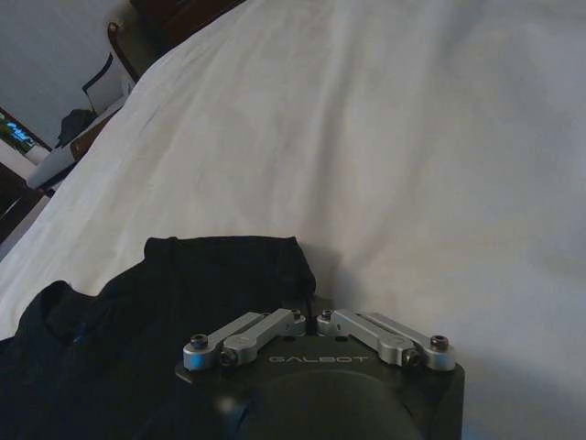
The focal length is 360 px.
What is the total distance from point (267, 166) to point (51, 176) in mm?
3616

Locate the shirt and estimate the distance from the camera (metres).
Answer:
[183,302], 0.257 metres

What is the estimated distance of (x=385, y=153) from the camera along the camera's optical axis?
0.793 ft

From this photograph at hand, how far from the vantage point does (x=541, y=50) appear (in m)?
0.217

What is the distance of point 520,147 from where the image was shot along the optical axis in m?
0.184

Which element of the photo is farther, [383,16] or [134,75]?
[134,75]

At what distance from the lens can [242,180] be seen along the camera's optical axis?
33.1 cm

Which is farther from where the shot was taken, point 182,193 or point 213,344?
point 182,193

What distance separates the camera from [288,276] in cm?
22.2

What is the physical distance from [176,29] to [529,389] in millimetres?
2936

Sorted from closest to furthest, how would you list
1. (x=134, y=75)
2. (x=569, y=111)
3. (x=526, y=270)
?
(x=526, y=270)
(x=569, y=111)
(x=134, y=75)

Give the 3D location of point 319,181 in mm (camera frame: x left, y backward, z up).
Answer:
(-23, -272, 31)

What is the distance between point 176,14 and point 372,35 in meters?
2.610

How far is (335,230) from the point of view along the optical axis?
0.236 m

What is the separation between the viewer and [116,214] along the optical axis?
1.492 ft

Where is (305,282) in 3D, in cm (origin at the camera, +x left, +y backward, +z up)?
(-1.0, -21.7, -3.6)

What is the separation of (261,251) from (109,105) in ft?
12.164

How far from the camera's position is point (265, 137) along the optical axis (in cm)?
36.0
